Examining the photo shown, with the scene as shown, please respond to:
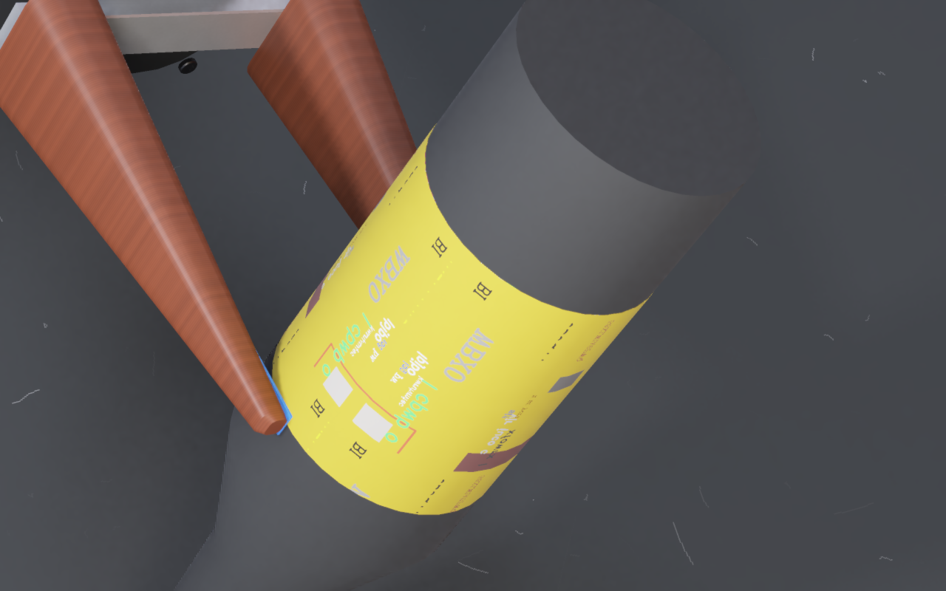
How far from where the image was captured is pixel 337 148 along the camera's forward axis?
74.7 cm

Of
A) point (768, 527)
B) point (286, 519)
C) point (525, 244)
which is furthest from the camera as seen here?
point (768, 527)

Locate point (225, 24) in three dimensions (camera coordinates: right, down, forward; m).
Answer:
(-0.063, -0.069, 0.750)

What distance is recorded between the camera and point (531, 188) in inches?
23.96

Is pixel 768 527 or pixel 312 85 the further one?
pixel 768 527

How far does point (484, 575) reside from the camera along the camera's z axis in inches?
32.16

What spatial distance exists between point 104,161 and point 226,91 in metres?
0.194

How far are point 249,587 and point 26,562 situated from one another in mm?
123

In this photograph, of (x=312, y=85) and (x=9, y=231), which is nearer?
(x=312, y=85)

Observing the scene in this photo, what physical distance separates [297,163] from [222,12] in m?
0.131

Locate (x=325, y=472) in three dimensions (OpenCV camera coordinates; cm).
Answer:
(-3.3, 4.0, 67.0)

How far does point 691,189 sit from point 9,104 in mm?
190

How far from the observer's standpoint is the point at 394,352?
645 millimetres

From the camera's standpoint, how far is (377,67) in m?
0.749

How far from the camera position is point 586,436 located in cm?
83.5

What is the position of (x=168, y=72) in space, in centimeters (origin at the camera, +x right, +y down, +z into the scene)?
(-9.1, -6.7, 88.5)

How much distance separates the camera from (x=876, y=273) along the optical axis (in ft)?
2.818

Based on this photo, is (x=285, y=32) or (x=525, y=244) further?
(x=285, y=32)

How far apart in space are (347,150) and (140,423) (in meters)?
0.132

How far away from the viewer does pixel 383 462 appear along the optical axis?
2.173 ft

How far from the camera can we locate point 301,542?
68.4 cm

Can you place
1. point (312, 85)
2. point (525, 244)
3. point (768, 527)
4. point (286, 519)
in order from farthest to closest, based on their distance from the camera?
point (768, 527) → point (312, 85) → point (286, 519) → point (525, 244)

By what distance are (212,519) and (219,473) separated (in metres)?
0.014
